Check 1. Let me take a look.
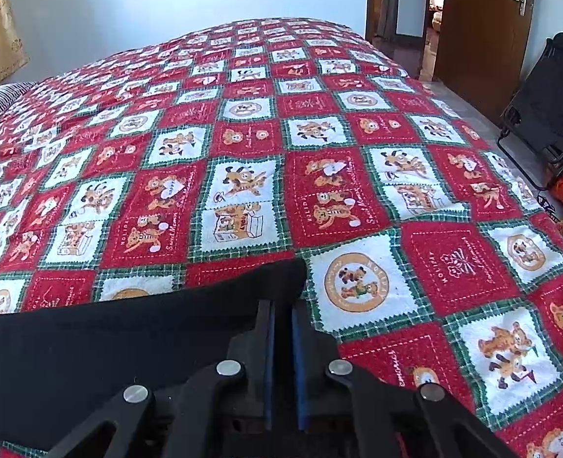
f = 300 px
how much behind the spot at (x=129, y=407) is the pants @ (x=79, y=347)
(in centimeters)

10.8 cm.

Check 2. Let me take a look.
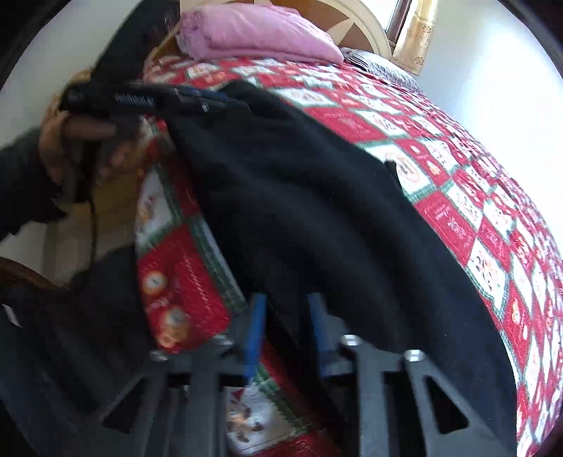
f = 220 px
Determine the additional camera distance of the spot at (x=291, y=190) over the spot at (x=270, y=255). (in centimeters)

2.4 cm.

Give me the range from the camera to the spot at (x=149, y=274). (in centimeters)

15.5 cm.

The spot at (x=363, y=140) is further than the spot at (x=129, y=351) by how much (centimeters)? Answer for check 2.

10.7 cm.

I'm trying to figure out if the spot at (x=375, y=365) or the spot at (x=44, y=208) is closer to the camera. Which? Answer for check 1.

The spot at (x=375, y=365).

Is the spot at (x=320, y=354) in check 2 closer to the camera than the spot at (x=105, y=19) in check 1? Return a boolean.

True

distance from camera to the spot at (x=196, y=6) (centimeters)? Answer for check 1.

158.9 cm.

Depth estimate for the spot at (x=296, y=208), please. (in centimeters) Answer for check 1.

29.9 cm.

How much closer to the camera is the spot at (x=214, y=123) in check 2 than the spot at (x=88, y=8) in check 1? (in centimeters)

118.8 cm.

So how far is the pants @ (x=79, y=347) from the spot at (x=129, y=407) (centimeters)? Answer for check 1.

15.6 cm.

